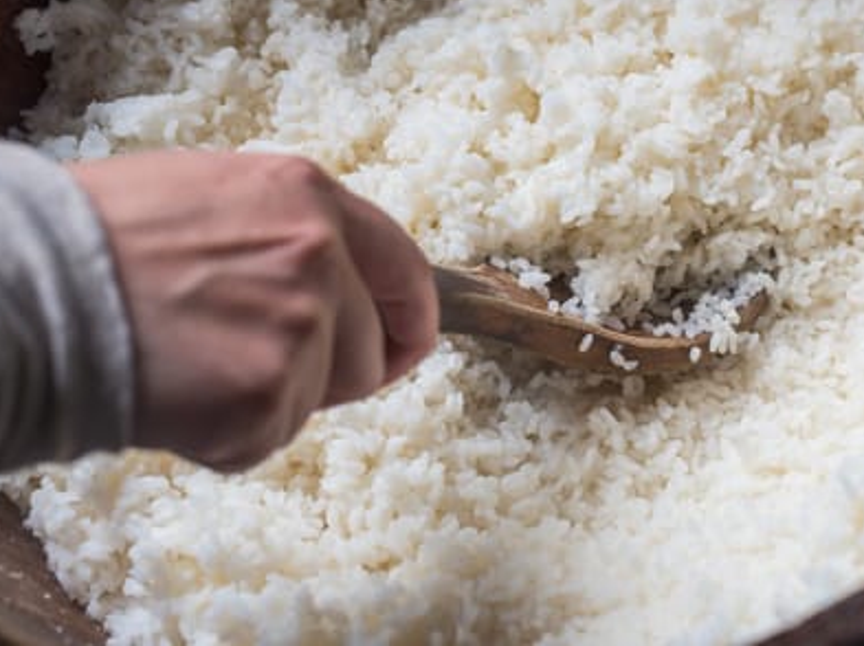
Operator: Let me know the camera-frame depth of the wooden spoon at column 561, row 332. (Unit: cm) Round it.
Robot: 67 cm.
